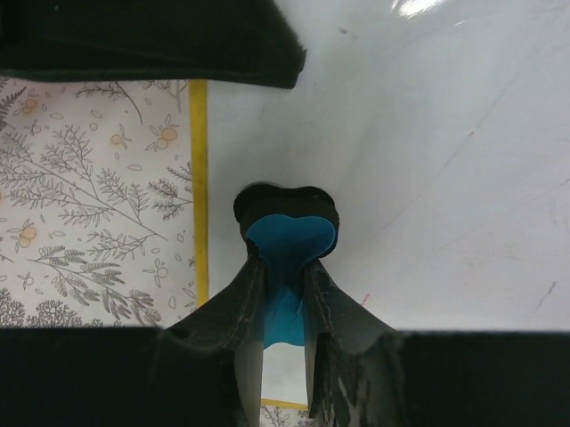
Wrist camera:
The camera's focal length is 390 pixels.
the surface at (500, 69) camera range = 11.3 centimetres
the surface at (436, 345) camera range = 3.2 centimetres
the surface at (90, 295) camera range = 28.3 centimetres
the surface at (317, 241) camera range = 13.2 centimetres
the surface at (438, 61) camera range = 11.3 centimetres
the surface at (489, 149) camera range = 12.9 centimetres
